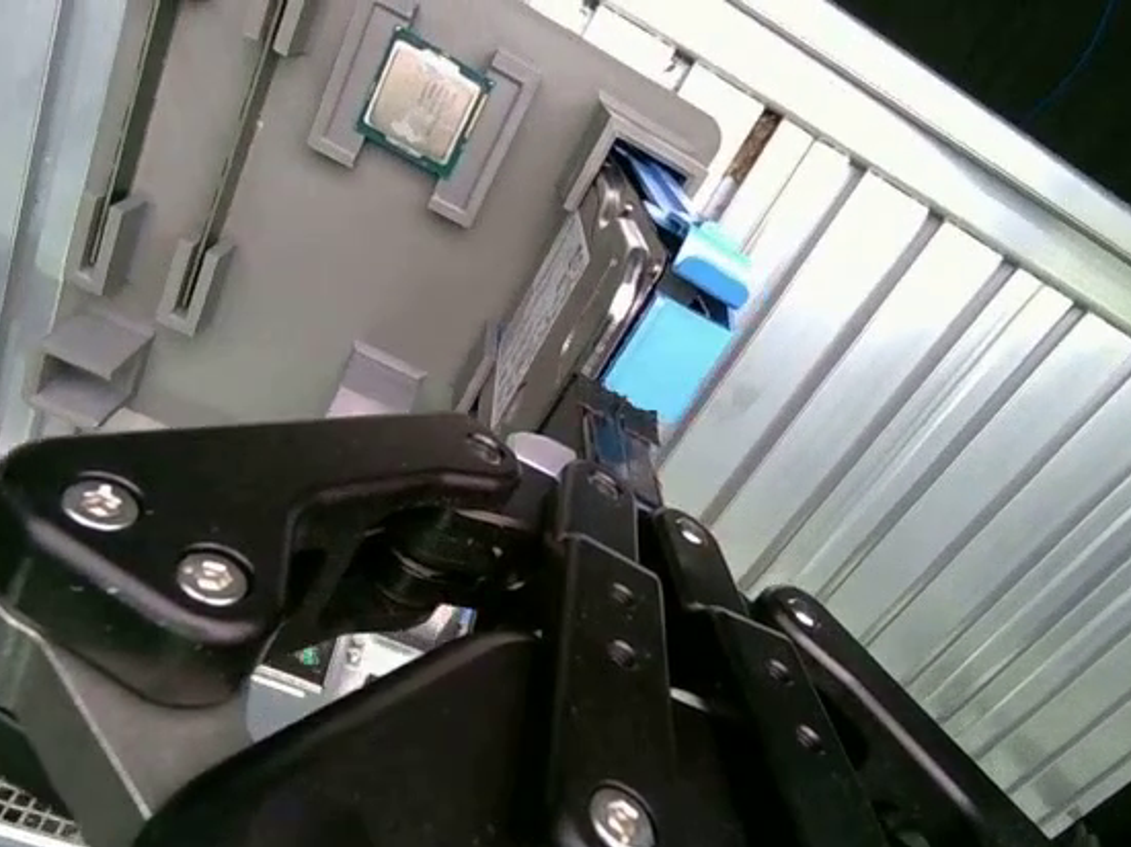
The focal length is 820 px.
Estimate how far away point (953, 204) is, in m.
0.318
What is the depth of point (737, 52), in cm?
29.1
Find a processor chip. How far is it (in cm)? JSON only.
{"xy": [425, 101], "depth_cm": 28.1}
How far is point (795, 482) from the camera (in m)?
0.383
